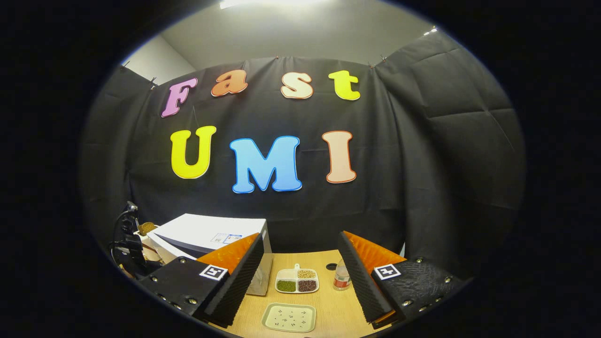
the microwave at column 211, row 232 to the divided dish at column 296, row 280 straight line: 35.5 centimetres
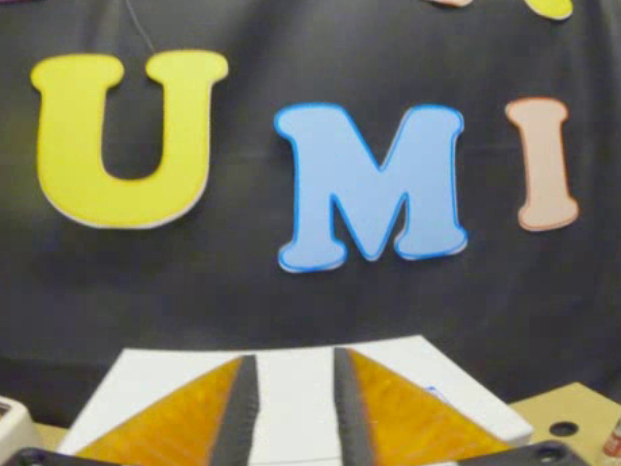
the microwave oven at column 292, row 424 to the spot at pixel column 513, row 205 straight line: 62.4 centimetres
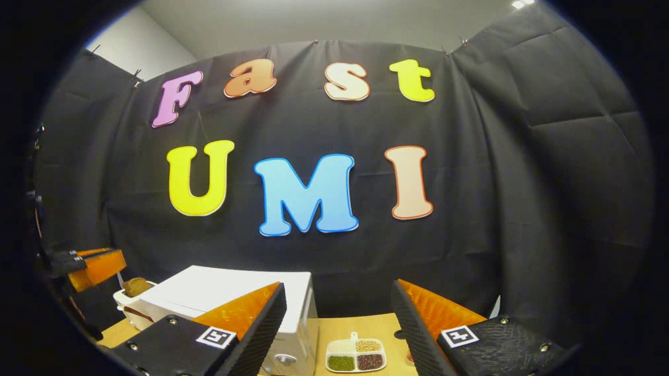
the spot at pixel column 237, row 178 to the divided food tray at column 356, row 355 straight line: 72.8 centimetres
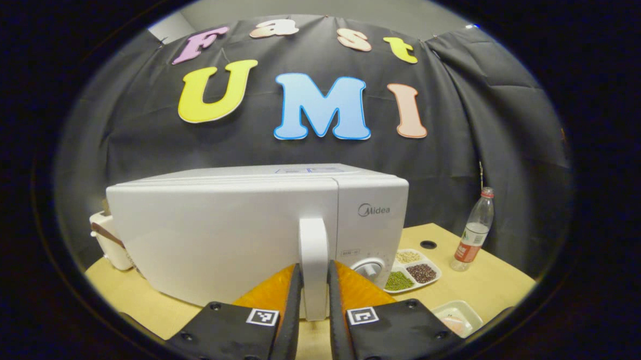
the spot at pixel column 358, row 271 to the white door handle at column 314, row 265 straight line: 7.2 centimetres
